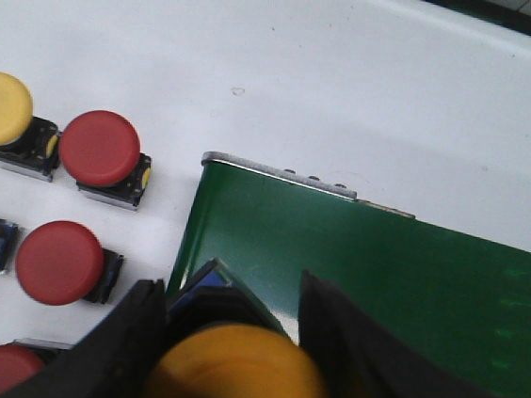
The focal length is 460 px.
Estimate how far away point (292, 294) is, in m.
0.23
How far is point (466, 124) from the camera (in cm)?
33.3
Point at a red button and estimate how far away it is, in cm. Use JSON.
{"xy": [99, 148], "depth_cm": 22.4}
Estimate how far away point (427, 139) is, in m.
0.33
